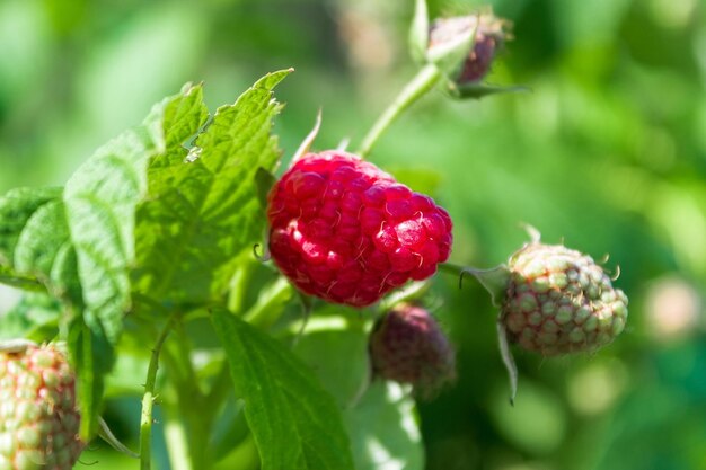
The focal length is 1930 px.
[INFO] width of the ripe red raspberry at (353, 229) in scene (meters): 0.02
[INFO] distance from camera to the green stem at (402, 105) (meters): 0.26
